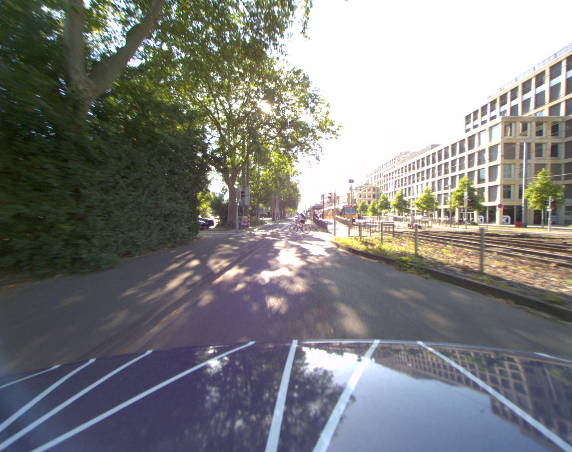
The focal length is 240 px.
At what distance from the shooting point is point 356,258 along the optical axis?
28.8 feet

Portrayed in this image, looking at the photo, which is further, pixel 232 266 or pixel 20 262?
pixel 232 266

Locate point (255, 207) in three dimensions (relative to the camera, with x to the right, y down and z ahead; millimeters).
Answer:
(-4976, -3102, 40385)

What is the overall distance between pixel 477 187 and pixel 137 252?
50126 mm

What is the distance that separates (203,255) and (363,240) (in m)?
8.52

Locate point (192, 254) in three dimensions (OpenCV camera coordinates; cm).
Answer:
(-334, 103, 890)

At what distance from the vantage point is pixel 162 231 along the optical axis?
9268mm

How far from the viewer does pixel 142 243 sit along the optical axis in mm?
7535

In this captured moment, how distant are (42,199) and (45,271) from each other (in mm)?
1584

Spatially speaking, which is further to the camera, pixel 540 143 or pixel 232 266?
pixel 540 143

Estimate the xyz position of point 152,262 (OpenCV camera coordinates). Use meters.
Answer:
(-3.99, 1.09, 7.48)

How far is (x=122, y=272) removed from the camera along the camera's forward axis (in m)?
6.34

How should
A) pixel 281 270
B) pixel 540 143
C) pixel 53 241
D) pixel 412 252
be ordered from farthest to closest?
1. pixel 540 143
2. pixel 412 252
3. pixel 281 270
4. pixel 53 241

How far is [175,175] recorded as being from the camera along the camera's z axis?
9503 millimetres

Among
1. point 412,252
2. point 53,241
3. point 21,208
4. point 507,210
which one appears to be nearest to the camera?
point 21,208

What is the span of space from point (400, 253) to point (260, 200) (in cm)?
3163

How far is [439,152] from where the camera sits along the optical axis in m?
59.6

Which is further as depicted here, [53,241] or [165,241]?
[165,241]

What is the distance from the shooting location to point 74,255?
5632mm

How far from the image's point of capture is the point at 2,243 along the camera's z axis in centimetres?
482

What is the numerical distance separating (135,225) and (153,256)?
4.35 ft

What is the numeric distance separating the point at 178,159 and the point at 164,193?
142 cm

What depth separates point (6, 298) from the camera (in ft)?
14.7
